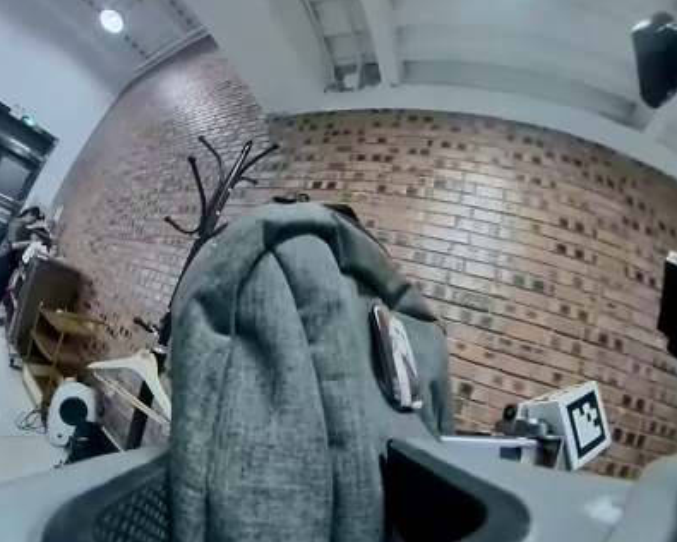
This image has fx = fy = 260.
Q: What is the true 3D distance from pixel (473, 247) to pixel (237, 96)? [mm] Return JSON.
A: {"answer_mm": 2159}
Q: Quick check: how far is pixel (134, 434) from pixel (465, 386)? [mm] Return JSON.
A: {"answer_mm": 1104}
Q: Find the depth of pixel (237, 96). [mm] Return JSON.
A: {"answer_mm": 1958}
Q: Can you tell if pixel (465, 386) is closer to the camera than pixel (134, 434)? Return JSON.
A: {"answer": false}
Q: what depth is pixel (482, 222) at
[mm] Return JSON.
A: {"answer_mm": 1013}
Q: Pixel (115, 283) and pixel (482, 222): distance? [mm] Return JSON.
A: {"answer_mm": 2321}
